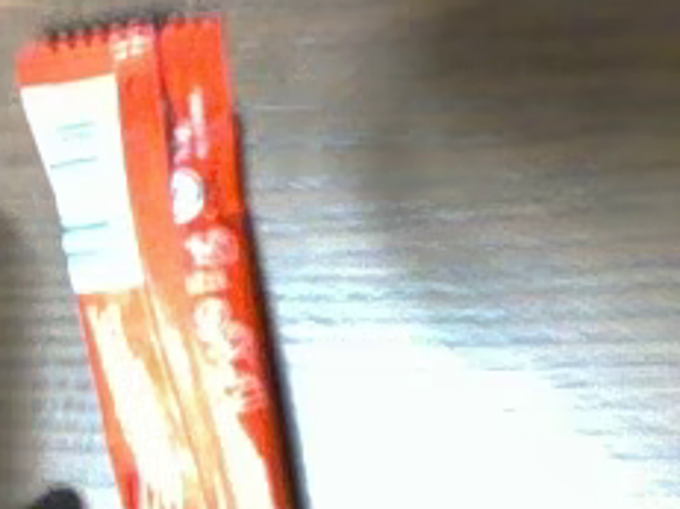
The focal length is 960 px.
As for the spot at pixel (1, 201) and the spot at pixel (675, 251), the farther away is the spot at pixel (1, 201).
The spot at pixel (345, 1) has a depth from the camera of 151 millimeters.
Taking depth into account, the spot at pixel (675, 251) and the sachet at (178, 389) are 83 millimeters apart.
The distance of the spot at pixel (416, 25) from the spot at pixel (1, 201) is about 78 millimeters.
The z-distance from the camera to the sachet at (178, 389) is 160 millimeters.
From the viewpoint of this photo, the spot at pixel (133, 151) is 156 millimeters away.
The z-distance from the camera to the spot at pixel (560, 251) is 150 millimeters.
